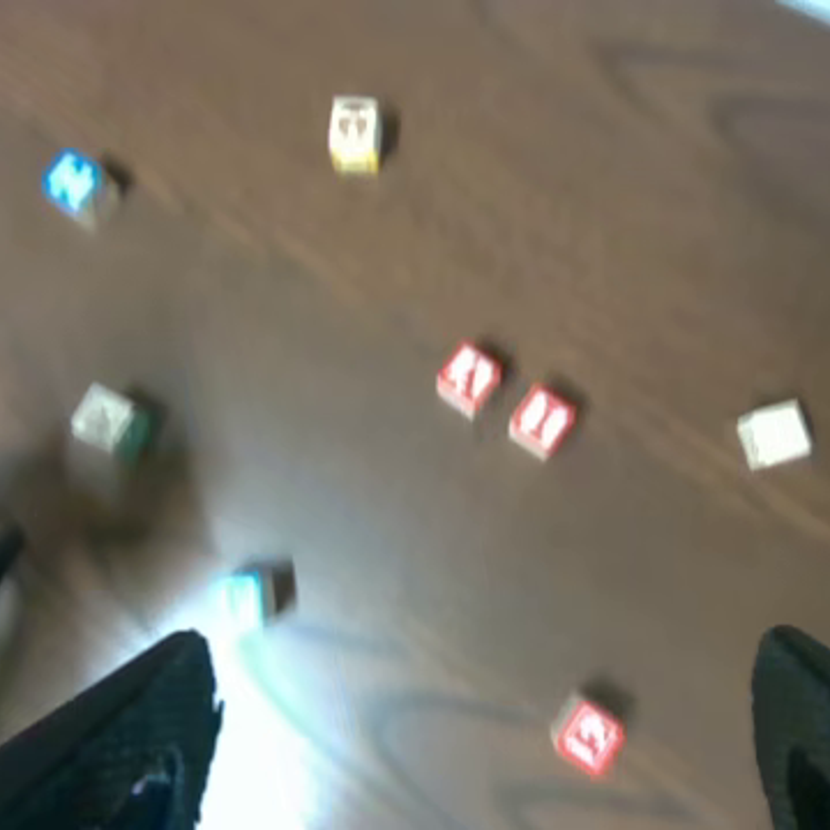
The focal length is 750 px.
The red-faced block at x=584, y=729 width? Around 38 millimetres
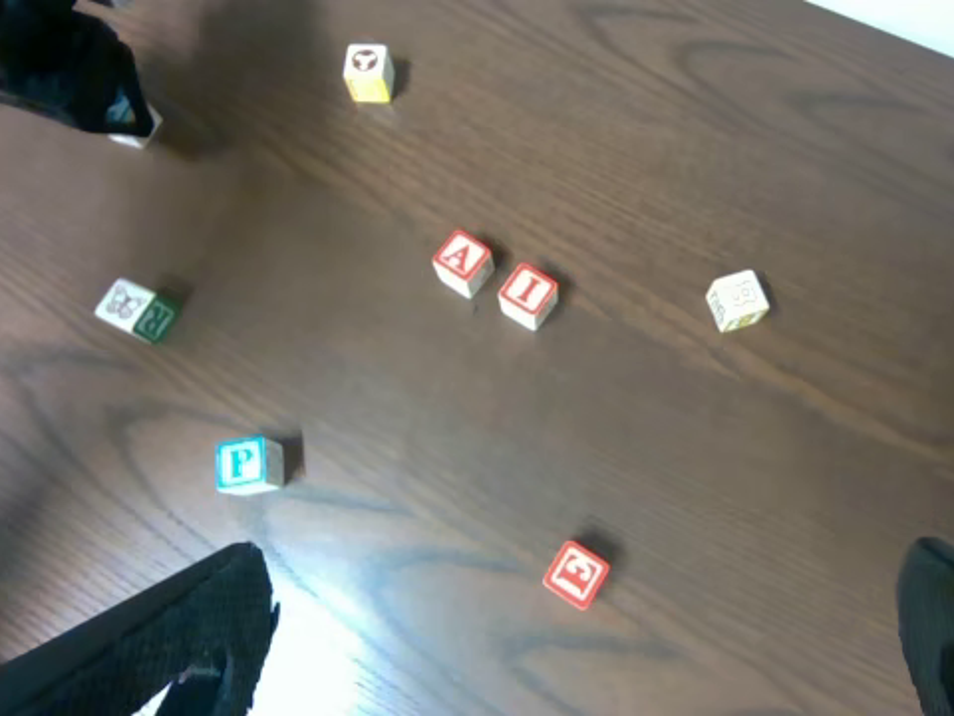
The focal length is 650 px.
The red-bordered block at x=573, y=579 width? Around 32 millimetres
